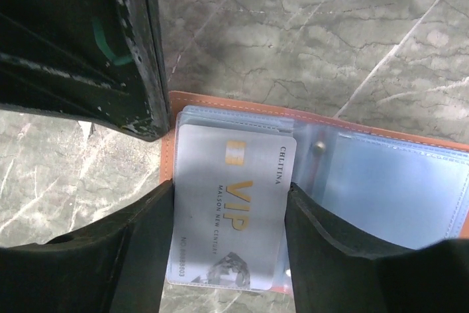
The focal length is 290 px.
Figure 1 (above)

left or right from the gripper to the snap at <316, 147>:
Right
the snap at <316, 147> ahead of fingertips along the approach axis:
1.5 cm
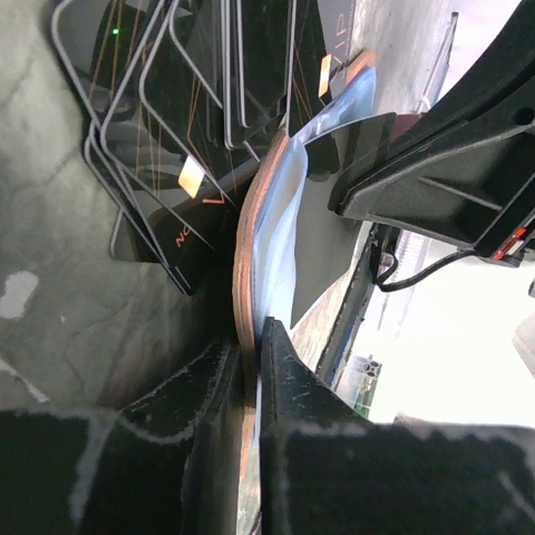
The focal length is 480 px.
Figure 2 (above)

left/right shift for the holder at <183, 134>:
1.2 cm left
